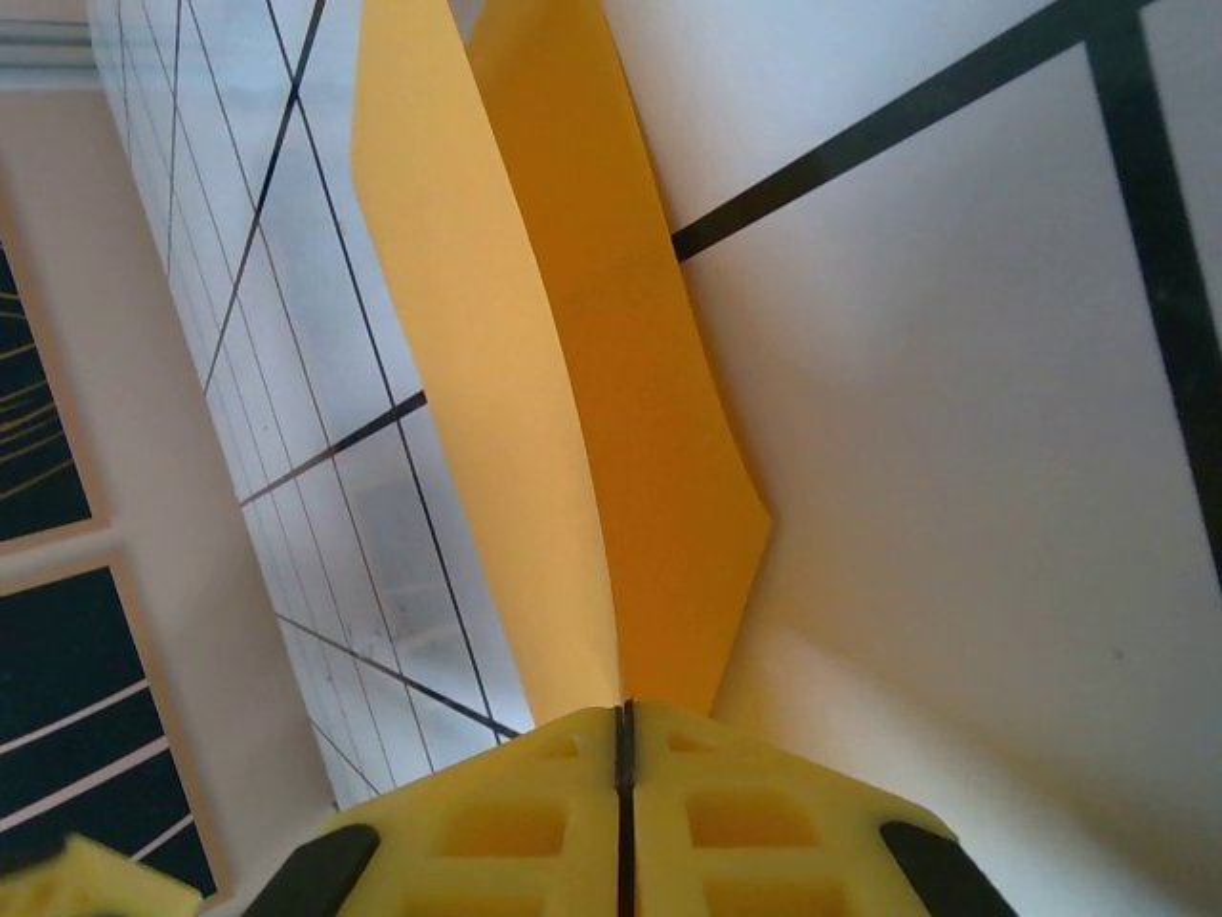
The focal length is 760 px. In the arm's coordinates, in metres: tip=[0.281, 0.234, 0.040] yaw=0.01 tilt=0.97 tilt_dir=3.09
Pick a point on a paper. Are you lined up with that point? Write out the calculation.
Paper: pixel (631, 383)
Where the gripper would land if lowered straight down: (795, 657)
Offset right in the image ≈ -0.023 m
Offset up in the image ≈ 0.038 m
Image right, in the arm's axes = (cos(yaw), sin(yaw)) = (cos(0.01), sin(0.01)) = (1.000, 0.010)
Image up, in the arm's axes = (-sin(yaw), cos(yaw)) = (-0.010, 1.000)
Move = offset right × image right + offset up × image up = -0.023 × (1.000, 0.010) + 0.038 × (-0.010, 1.000) = (-0.023, 0.038) m
Target = tip + move = (0.281, 0.234) + (-0.023, 0.038) = (0.258, 0.272) m
Distance to move = √((-0.023)² + 0.038²) = 0.044 m
Lined up (within 0.02 m)? 0.044 ≥ 0.02, so no
